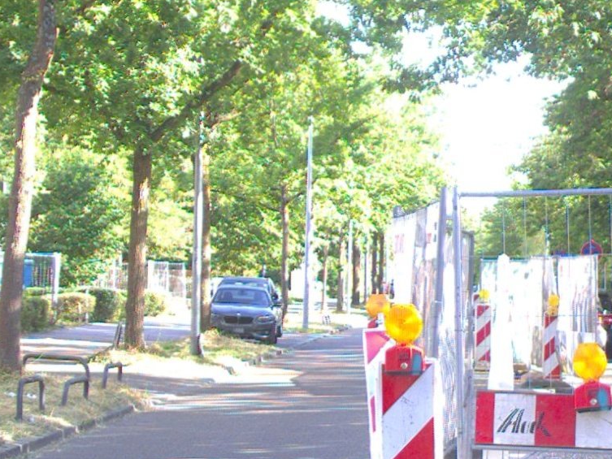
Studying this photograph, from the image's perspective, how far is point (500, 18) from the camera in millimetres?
49277

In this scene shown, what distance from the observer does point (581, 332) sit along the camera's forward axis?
41800mm

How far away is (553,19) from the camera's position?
51.1m

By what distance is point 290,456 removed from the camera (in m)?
25.1

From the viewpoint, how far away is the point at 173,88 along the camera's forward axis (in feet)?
150

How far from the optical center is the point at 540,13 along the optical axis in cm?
5183
